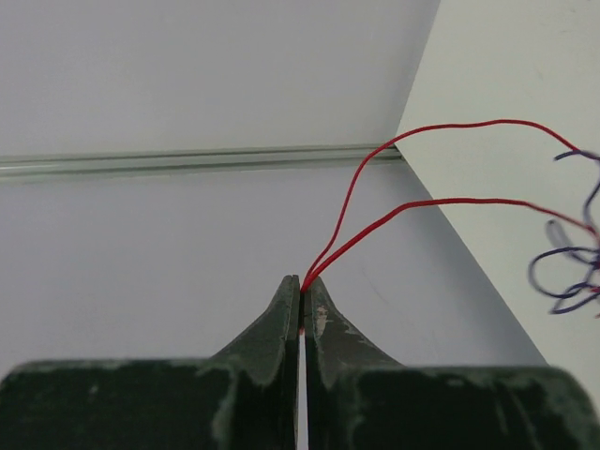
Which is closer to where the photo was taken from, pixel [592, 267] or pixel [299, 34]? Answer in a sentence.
Pixel [592, 267] is nearer the lens.
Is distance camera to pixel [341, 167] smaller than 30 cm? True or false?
False
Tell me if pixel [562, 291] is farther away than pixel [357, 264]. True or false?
False
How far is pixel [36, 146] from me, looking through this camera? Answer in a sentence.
The depth is 63.6 cm.
